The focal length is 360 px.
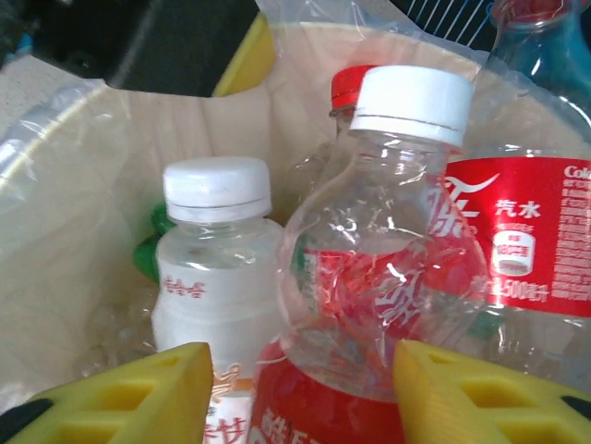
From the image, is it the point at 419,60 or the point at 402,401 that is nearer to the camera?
the point at 402,401

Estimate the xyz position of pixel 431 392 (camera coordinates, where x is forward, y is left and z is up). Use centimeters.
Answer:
(6.9, -2.6, -3.2)

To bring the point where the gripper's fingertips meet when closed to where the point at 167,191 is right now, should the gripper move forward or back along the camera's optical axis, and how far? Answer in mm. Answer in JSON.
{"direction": "forward", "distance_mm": 49}

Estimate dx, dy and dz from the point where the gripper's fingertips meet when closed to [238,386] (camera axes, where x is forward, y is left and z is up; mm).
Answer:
(48, 24, -28)

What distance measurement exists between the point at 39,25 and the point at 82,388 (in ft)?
0.335

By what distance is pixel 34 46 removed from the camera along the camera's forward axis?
0.106m

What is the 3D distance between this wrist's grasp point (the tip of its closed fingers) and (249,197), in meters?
0.069

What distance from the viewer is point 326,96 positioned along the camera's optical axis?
18.5cm

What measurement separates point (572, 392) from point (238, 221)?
11.1cm

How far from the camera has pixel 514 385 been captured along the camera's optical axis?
6.7 centimetres

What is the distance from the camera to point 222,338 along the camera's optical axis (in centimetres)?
13.9

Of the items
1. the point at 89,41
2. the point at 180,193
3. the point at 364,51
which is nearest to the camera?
the point at 89,41

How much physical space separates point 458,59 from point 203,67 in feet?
0.351

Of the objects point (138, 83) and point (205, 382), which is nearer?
point (205, 382)

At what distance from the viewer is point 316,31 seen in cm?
15.5

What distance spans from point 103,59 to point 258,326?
110 mm

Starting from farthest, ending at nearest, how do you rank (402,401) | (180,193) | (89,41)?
(180,193) > (89,41) > (402,401)

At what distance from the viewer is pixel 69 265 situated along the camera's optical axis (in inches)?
6.75

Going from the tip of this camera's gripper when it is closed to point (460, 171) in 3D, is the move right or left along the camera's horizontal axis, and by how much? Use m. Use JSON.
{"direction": "right", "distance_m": 0.070}

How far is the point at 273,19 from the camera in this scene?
15.1cm

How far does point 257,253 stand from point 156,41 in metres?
0.081

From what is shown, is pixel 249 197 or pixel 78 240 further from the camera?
pixel 78 240

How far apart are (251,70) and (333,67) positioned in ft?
0.141

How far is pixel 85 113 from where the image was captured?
14.7 centimetres

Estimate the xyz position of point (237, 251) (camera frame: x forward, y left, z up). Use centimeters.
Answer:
(14.2, 2.3, -1.0)

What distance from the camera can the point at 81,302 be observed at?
0.618ft

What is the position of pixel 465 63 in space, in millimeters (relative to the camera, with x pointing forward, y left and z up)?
(154, -73, 70)
